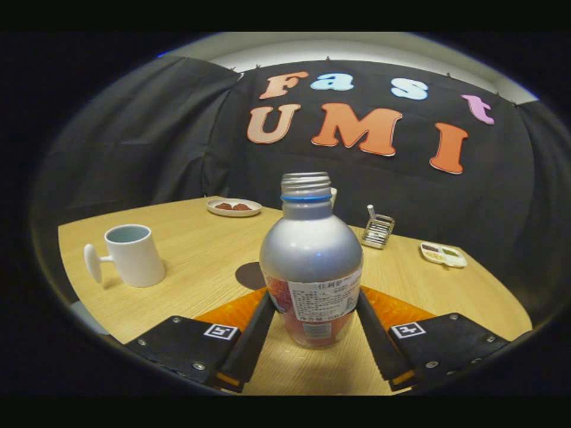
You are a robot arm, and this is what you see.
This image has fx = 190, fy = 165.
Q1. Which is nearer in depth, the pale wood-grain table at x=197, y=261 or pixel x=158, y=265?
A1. pixel x=158, y=265

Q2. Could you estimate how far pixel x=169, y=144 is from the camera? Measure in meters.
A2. ~0.913 m

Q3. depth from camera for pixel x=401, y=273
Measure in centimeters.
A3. ~39.3 cm

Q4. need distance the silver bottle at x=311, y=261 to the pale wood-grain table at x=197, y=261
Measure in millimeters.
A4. ~341 mm

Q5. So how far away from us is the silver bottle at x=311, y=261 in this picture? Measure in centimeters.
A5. ~9.6 cm

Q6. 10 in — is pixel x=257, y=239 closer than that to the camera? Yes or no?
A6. no

